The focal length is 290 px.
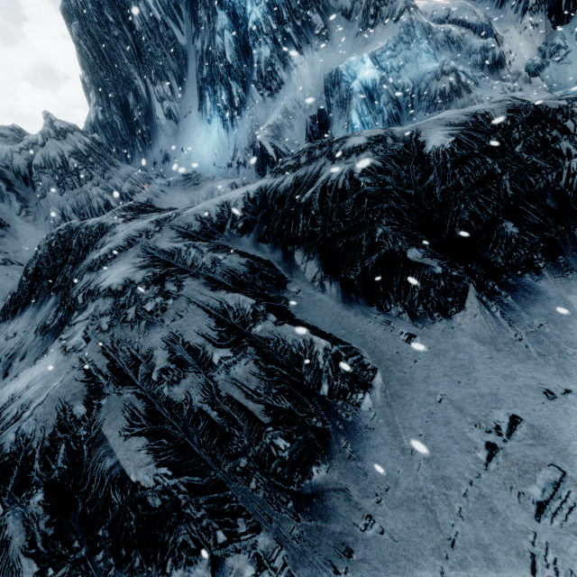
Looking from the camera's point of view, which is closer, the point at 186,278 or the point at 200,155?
the point at 186,278

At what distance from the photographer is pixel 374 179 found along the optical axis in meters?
4.31

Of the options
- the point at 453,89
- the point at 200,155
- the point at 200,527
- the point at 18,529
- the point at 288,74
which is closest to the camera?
the point at 200,527

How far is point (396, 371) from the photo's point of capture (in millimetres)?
3158

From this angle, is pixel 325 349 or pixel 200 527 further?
pixel 325 349

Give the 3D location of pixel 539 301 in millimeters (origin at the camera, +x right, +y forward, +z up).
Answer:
(2847, 3271, -148)

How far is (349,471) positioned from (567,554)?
150 centimetres

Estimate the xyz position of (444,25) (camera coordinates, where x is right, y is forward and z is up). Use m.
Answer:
(6.81, 12.64, 11.51)

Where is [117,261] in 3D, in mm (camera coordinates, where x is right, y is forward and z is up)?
(-3310, 5590, 515)

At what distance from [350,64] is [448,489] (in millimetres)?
14389

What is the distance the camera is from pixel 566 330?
9.84ft

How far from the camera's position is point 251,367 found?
10.8 ft

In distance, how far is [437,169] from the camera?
4.14 m

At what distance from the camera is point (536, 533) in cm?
206

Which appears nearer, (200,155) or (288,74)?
(288,74)

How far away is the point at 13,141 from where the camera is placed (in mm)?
17531

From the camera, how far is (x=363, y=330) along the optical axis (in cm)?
363

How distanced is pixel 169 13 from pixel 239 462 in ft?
109

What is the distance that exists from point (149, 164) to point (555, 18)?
27.5 metres

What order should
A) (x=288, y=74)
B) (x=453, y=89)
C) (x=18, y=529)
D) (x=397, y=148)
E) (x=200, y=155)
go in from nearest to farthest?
1. (x=18, y=529)
2. (x=397, y=148)
3. (x=453, y=89)
4. (x=288, y=74)
5. (x=200, y=155)

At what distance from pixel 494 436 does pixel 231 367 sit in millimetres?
2593

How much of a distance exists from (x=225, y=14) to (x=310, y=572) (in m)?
25.5

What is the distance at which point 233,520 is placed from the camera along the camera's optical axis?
2.43m
